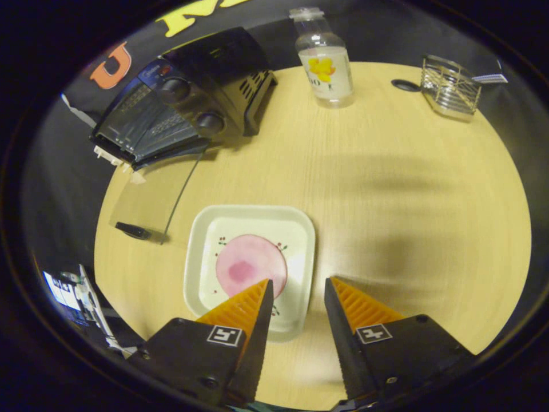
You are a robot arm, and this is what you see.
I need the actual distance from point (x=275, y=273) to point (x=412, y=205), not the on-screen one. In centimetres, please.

16.0 cm

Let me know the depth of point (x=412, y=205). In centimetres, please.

14.4 cm

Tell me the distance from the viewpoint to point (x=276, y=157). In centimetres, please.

22.9 cm

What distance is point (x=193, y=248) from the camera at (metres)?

0.214 m

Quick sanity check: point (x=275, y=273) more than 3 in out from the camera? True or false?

true

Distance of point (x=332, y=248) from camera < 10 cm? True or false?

false

